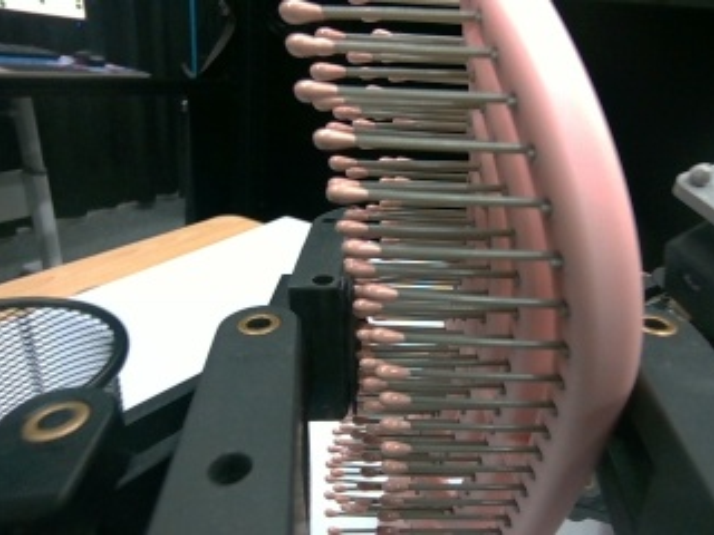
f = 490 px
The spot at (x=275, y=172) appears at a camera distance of 149.6 centimetres.
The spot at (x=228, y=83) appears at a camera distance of 137.4 centimetres.
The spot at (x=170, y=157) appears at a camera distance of 247.3 centimetres.
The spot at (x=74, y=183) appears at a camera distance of 215.7 centimetres.
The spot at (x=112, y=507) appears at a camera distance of 6.1 centimetres.
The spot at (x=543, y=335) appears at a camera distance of 7.0 centimetres.
